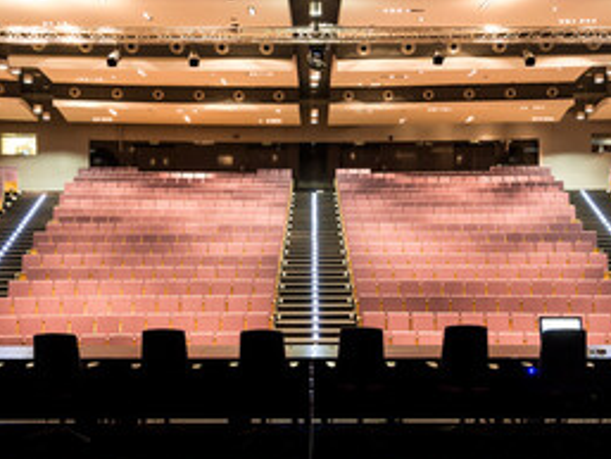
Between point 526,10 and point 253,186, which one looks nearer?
point 526,10

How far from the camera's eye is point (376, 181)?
13.9 m

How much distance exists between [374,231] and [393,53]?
118 inches

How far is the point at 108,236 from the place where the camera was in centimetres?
1004

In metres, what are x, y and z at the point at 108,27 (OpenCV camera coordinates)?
(-2.61, -2.67, 10.19)

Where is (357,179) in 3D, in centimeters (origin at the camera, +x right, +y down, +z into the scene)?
(97, -92, 1409)

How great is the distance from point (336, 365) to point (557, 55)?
859cm

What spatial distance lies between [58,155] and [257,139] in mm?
4531

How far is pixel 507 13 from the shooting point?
964 centimetres

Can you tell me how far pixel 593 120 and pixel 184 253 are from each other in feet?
37.0

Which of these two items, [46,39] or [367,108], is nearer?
[46,39]

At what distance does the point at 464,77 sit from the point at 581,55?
101 inches

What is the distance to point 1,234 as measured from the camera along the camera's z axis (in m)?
11.2

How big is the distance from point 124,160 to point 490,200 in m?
9.13

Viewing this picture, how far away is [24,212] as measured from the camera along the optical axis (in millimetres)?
12686

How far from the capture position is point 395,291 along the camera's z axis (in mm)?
7977

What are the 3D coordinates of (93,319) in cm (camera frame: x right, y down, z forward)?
(-197, 84, 711)

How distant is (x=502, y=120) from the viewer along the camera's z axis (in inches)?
656

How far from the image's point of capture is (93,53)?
11.3 metres

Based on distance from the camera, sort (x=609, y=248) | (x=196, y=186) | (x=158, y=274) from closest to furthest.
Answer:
(x=158, y=274) < (x=609, y=248) < (x=196, y=186)

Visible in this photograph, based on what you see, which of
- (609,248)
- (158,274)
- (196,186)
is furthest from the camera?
(196,186)

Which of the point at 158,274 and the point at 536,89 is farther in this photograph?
the point at 536,89

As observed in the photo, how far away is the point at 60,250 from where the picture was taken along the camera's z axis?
9.63 meters
